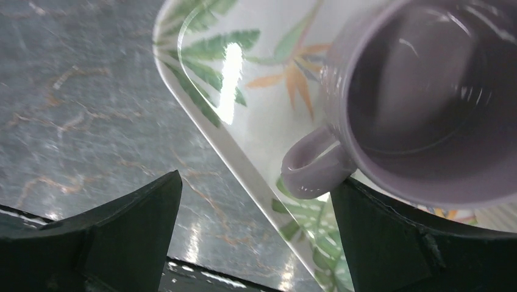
Operator: quick check: the lilac mug at 419,84 left or right of the tool tip
Robot: Right
Operator: tool tip to the leaf-patterned tray at 241,48, distance please
Robot: 9.7 cm
Operator: How much further along its pointing direction must the tool tip go to reach the level of the lilac mug at 419,84?
Robot: 5.4 cm
